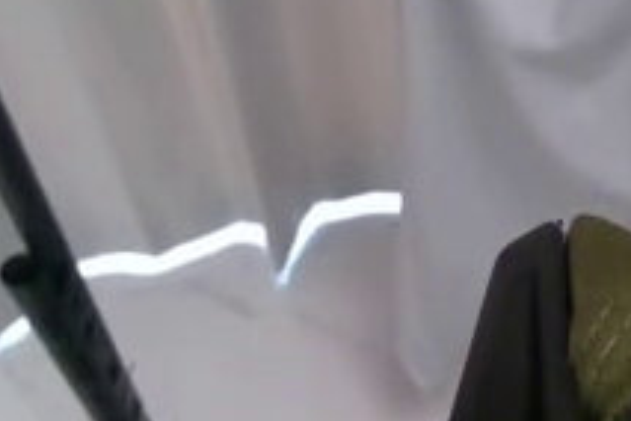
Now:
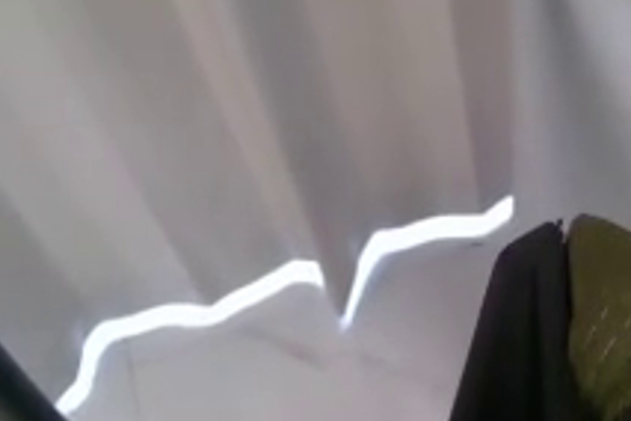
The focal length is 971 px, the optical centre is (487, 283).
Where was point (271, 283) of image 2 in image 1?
[216, 240]
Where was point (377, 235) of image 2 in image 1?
[318, 205]
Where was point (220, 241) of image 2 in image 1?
[174, 197]
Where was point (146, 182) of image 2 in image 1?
[111, 130]
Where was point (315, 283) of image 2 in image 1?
[258, 244]
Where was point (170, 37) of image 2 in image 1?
out of view
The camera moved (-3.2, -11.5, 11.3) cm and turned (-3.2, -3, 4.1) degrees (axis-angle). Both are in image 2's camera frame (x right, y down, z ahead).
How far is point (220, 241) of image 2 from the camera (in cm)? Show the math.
Same point in image 1: (174, 197)
Lens distortion: small
Without the rotation = (174, 197) rotated by (3.2, 3, -4.1) degrees = (220, 164)
Shift in y = 164 - 241 = -77 px
Pixels from centre = 164 - 283 = -119 px
Depth = (focal length * move down - pixels from centre * move ahead) / shift = (971 * (-11.5) - (-119) * 11.3) / (-77) = (-11166.5 - (-1344.7)) / (-77) = -9821.8 / (-77) = 127.6 cm
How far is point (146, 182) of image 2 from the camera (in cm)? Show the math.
Same point in image 1: (111, 130)
Lens distortion: small
Without the rotation = (111, 130) rotated by (3.2, 3, -4.1) degrees = (153, 103)
Shift in y = 103 - 182 = -79 px
Pixels from centre = 103 - 283 = -180 px
Depth = (focal length * move down - pixels from centre * move ahead) / shift = (971 * (-11.5) - (-180) * 11.3) / (-79) = (-11166.5 - (-2034)) / (-79) = -9132.5 / (-79) = 115.6 cm
